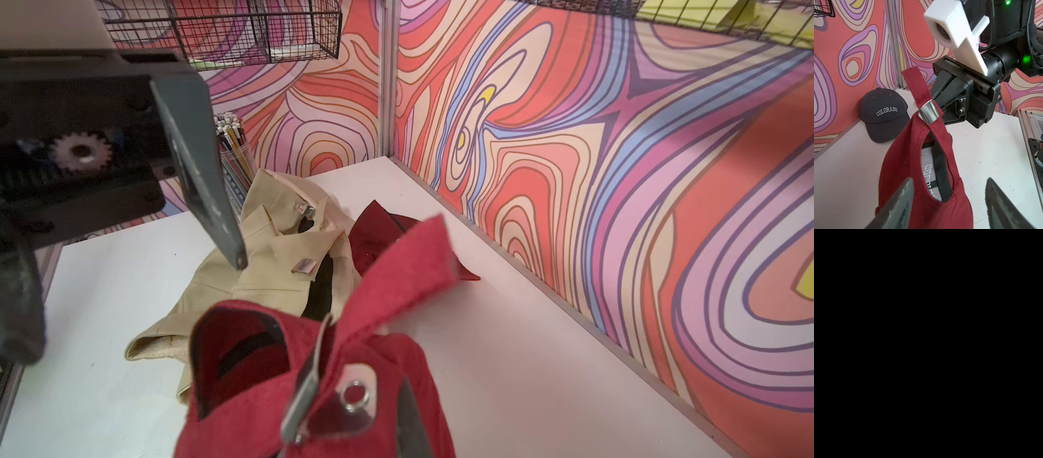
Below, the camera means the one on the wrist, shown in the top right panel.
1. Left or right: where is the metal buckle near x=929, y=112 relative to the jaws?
left
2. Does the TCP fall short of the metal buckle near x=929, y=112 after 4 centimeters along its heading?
yep
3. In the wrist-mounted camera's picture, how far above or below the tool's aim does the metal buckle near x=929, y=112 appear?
2.4 centimeters up
